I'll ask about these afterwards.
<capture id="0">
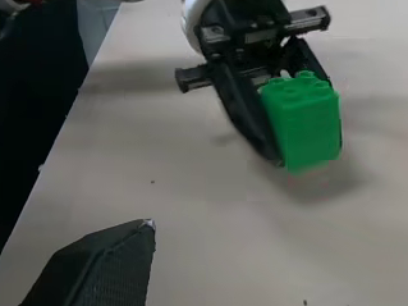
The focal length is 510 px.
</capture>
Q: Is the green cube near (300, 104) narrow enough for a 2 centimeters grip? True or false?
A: false
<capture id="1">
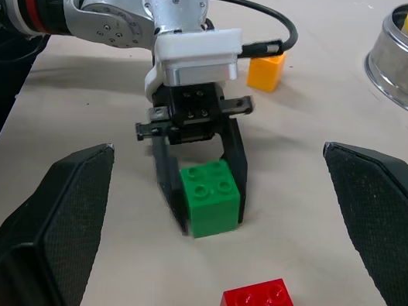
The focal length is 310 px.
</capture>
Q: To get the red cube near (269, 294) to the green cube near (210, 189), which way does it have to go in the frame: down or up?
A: up
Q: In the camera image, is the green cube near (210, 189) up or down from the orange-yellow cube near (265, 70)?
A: down
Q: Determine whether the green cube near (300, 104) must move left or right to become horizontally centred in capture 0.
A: left
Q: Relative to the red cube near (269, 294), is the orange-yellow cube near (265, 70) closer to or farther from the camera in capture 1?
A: farther
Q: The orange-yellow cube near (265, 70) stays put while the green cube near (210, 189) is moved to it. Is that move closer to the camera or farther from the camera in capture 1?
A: farther
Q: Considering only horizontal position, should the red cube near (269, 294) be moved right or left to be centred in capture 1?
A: left
